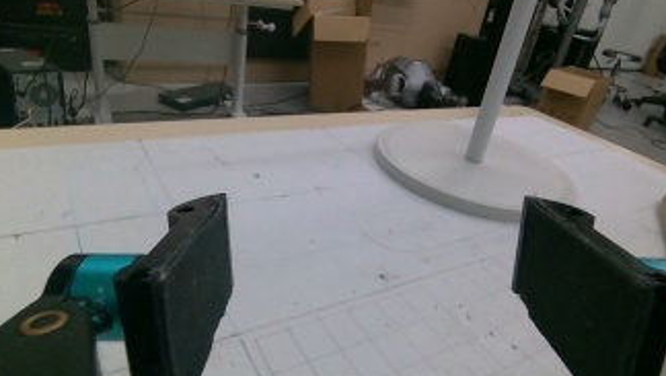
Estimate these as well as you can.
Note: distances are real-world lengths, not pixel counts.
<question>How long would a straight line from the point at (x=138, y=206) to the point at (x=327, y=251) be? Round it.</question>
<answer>6 inches</answer>
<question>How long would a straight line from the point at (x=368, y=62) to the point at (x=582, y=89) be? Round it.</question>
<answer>54 inches</answer>
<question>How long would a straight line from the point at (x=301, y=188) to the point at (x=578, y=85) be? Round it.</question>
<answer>118 inches</answer>
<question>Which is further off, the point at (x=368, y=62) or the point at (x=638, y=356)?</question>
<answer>the point at (x=368, y=62)</answer>
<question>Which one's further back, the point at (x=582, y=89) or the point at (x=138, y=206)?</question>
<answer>the point at (x=582, y=89)</answer>
